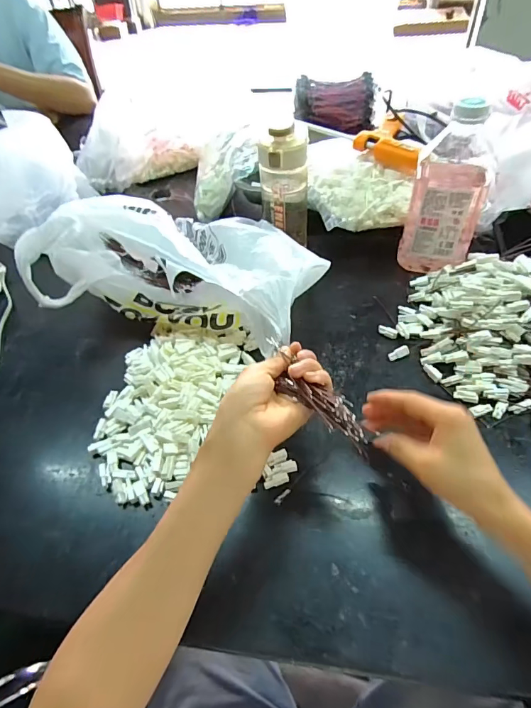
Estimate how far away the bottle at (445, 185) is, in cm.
55.0
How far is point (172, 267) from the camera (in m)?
0.475
